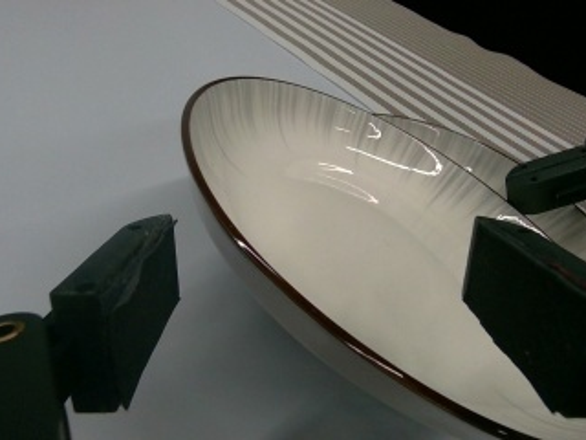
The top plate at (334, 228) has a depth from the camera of 8.2 inches.
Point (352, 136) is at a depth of 9.2 inches.
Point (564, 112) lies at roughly 16.8 inches from the camera.
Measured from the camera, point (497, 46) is 21.8 inches away.
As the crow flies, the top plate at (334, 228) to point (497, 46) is 19.6 inches.
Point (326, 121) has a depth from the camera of 8.9 inches.
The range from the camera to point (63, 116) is 9.5 inches.
